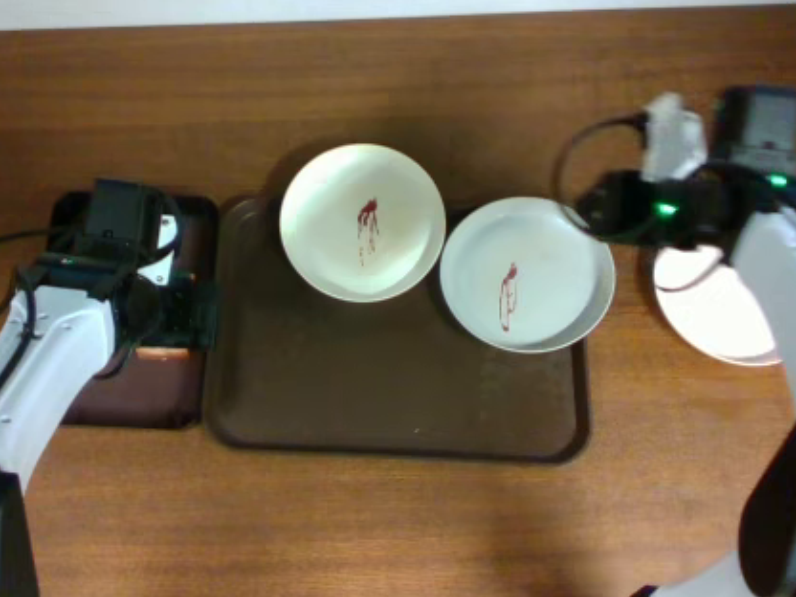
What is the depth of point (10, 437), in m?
0.482
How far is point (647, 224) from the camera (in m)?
0.771
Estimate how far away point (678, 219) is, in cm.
73.4
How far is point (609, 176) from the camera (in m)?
0.798
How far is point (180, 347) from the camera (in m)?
0.800
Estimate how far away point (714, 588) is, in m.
0.593
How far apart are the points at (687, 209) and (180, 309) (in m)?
0.449
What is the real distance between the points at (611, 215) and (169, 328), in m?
0.415
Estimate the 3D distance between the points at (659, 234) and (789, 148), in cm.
13.3
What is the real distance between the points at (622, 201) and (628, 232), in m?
0.028
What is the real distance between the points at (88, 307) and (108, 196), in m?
0.133
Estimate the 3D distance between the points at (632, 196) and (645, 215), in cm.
2.1
